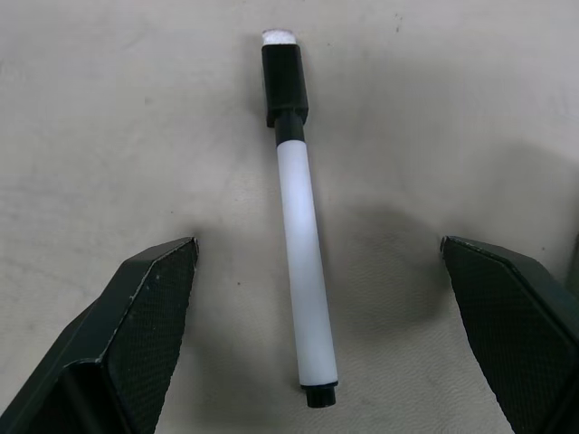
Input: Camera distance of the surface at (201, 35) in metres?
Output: 0.126
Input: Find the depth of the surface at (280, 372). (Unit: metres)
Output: 0.094
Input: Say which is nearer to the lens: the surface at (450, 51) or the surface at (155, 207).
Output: surface at (155, 207)
